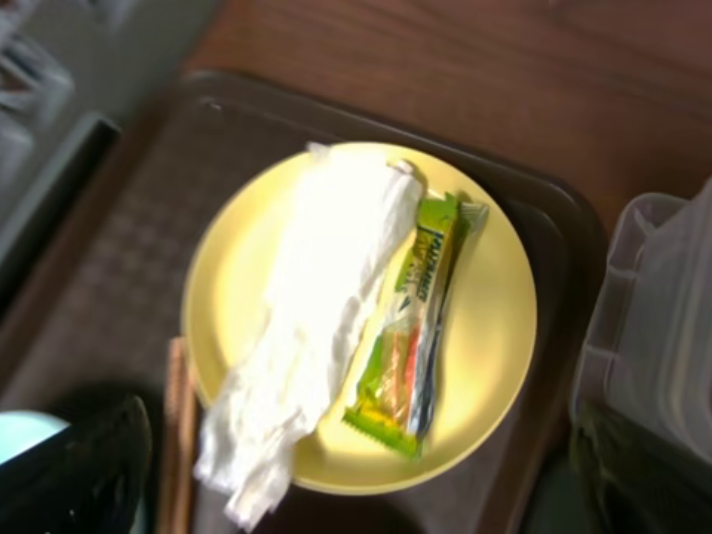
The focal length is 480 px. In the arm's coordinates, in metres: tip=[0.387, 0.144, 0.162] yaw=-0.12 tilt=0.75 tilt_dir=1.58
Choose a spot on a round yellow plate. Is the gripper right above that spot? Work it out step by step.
Round yellow plate: at (493, 297)
Spot straight below the gripper: (392, 428)
Offset right in the image ≈ 0.054 m
Offset up in the image ≈ 0.066 m
Image right, in the arm's axes = (cos(yaw), sin(yaw)) = (cos(-0.12), sin(-0.12)) = (0.993, -0.120)
Image up, in the arm's axes = (-sin(yaw), cos(yaw)) = (0.120, 0.993)
Move = offset right × image right + offset up × image up = 0.054 × (0.993, -0.120) + 0.066 × (0.120, 0.993) = (0.062, 0.059) m
Goal = tip + move = (0.387, 0.144) + (0.062, 0.059) = (0.449, 0.203) m
Length of the move = √(0.062² + 0.059²) = 0.086 m
Lined up (within 0.02 m)? 0.086 ≥ 0.02, so no
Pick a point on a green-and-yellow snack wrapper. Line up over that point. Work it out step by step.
Green-and-yellow snack wrapper: at (413, 334)
Spot straight below the gripper: (392, 428)
Offset right in the image ≈ 0.013 m
Offset up in the image ≈ 0.046 m
Image right, in the arm's axes = (cos(yaw), sin(yaw)) = (cos(-0.12), sin(-0.12)) = (0.993, -0.120)
Image up, in the arm's axes = (-sin(yaw), cos(yaw)) = (0.120, 0.993)
Move = offset right × image right + offset up × image up = 0.013 × (0.993, -0.120) + 0.046 × (0.120, 0.993) = (0.018, 0.044) m
Goal = tip + move = (0.387, 0.144) + (0.018, 0.044) = (0.405, 0.188) m
Length of the move = √(0.018² + 0.044²) = 0.048 m
Lined up before moving (within 0.02 m)? 0.048 ≥ 0.02, so no
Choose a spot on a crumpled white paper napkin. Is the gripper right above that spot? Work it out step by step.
Crumpled white paper napkin: at (307, 310)
Spot straight below the gripper: (392, 428)
Offset right in the image ≈ -0.044 m
Offset up in the image ≈ 0.060 m
Image right, in the arm's axes = (cos(yaw), sin(yaw)) = (cos(-0.12), sin(-0.12)) = (0.993, -0.120)
Image up, in the arm's axes = (-sin(yaw), cos(yaw)) = (0.120, 0.993)
Move = offset right × image right + offset up × image up = -0.044 × (0.993, -0.120) + 0.060 × (0.120, 0.993) = (-0.036, 0.065) m
Goal = tip + move = (0.387, 0.144) + (-0.036, 0.065) = (0.351, 0.209) m
Length of the move = √((-0.036)² + 0.065²) = 0.074 m
Lined up (within 0.02 m)? 0.074 ≥ 0.02, so no
